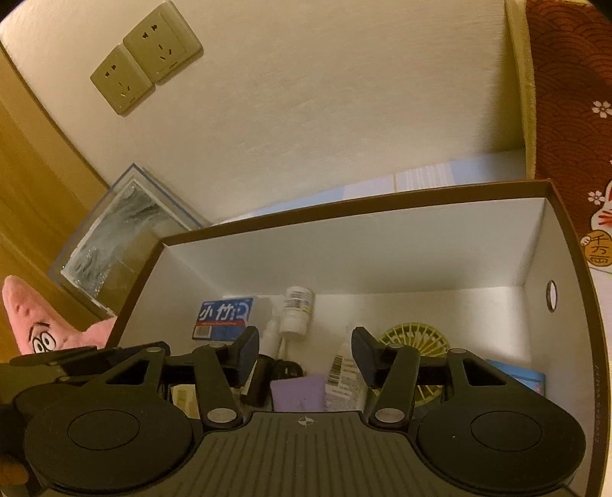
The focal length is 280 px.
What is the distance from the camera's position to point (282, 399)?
0.212m

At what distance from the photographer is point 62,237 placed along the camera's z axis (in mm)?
325

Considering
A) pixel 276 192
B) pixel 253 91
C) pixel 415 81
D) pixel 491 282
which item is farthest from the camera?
pixel 276 192

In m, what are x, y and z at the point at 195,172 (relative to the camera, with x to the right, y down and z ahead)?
(-0.166, -0.138, 0.393)

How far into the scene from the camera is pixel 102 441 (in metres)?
0.039

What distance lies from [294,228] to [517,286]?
0.195 m

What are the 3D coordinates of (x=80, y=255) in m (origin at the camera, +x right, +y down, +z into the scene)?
(-0.328, -0.013, 0.322)

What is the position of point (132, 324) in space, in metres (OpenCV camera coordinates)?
(-0.167, 0.058, 0.236)

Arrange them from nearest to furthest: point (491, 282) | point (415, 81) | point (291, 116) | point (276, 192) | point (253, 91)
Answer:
point (491, 282) → point (415, 81) → point (253, 91) → point (291, 116) → point (276, 192)

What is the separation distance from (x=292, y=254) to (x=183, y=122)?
0.255 meters

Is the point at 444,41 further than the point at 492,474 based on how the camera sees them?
Yes

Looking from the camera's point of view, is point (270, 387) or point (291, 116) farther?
point (291, 116)

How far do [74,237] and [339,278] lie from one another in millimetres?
381

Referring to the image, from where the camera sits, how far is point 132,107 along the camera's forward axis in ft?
0.985

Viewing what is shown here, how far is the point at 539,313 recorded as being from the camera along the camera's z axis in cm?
15.0

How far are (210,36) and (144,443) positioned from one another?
1.162ft

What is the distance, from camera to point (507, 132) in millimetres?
268

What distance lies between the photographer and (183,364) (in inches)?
3.16

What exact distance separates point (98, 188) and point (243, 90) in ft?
1.047

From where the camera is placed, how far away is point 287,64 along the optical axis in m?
0.258

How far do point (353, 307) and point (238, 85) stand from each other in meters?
0.280

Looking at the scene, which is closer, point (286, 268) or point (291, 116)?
point (286, 268)

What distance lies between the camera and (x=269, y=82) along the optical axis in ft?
0.914
